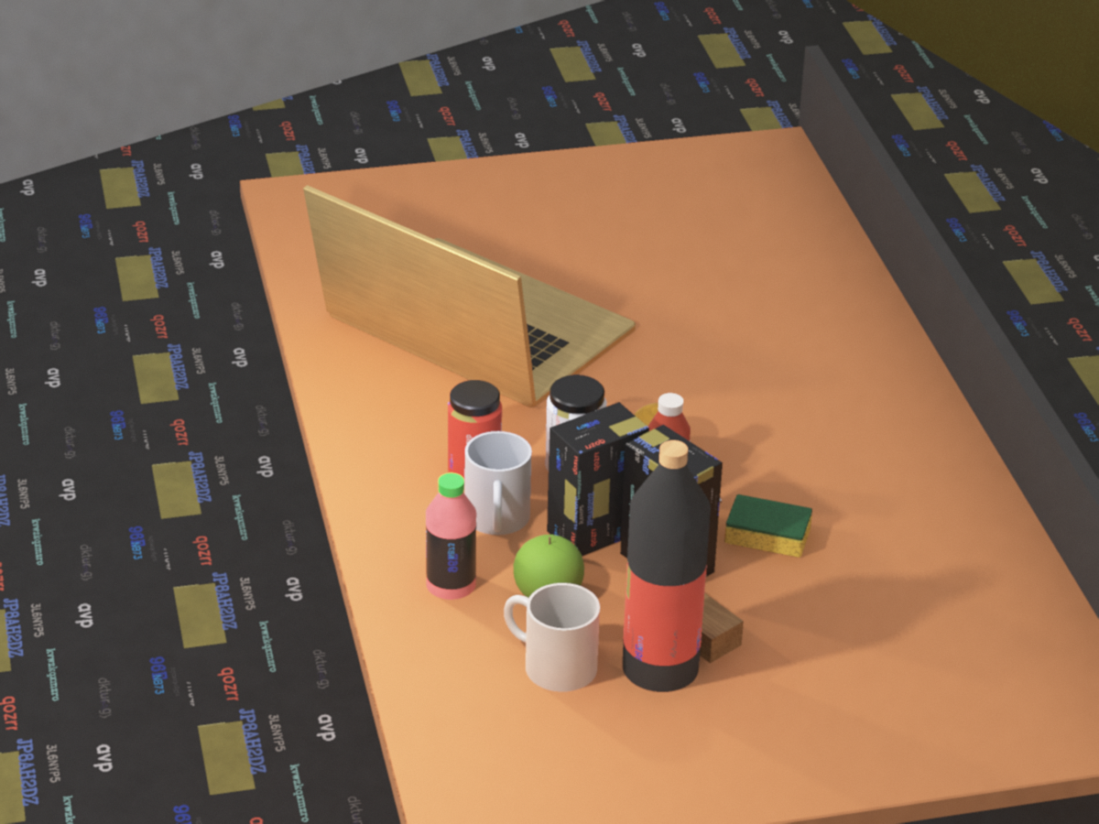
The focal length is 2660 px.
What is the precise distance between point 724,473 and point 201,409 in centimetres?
178.0

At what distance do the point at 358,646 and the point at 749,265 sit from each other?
3.141 ft

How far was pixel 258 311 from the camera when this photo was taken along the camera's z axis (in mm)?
5165

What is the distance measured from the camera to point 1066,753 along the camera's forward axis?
2942mm

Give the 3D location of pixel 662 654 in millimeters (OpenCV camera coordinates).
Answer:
(127, 271, 2975)

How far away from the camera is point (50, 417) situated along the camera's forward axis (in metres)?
4.868

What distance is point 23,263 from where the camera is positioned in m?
5.287

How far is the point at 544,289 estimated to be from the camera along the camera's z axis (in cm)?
365.4

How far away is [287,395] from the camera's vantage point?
494.2cm

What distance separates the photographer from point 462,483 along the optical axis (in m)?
3.062

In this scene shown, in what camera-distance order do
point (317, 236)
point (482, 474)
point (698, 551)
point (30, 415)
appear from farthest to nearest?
point (30, 415), point (317, 236), point (482, 474), point (698, 551)

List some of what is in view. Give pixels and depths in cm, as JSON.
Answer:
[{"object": "mug", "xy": [499, 482], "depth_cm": 318.0}]

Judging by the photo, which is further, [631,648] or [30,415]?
[30,415]

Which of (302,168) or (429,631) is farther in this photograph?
(302,168)

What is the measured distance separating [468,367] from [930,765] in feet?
2.906

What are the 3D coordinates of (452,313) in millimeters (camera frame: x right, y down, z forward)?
(-124, -127, 3423)

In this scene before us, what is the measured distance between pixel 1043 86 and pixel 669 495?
10.483ft

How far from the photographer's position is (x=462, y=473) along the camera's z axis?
329.8 cm
